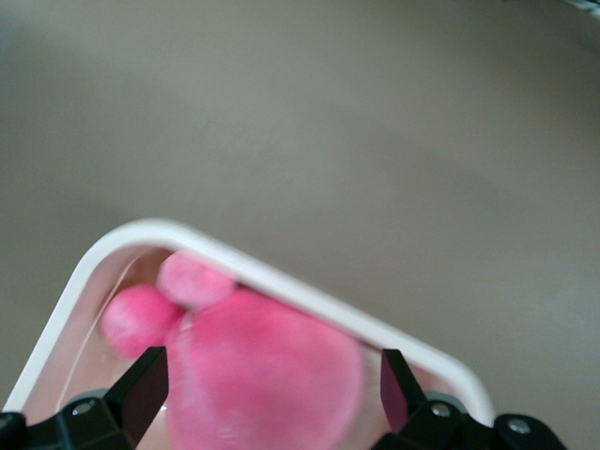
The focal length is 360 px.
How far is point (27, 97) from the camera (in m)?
0.392
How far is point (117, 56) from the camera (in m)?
0.397
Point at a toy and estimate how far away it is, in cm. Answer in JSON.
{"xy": [265, 377], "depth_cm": 26.8}
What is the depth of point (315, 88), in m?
0.404
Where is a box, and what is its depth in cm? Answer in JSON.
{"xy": [71, 361], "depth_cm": 28.5}
